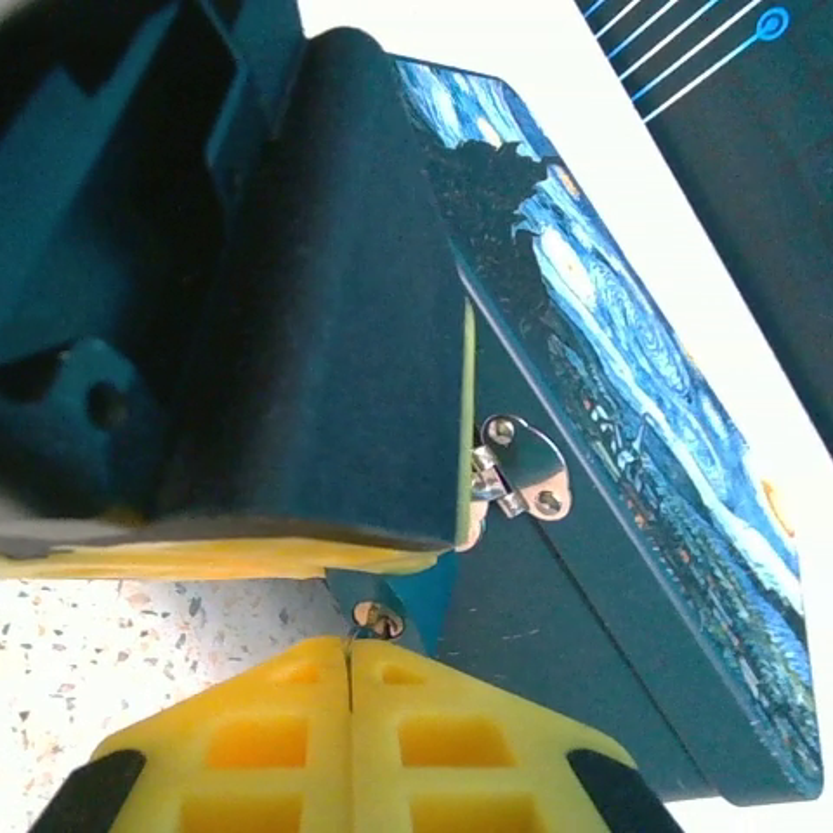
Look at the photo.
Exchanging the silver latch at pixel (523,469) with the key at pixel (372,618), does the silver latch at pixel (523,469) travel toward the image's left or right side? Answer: left
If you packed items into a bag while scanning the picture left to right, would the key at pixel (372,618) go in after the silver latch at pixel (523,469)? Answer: no
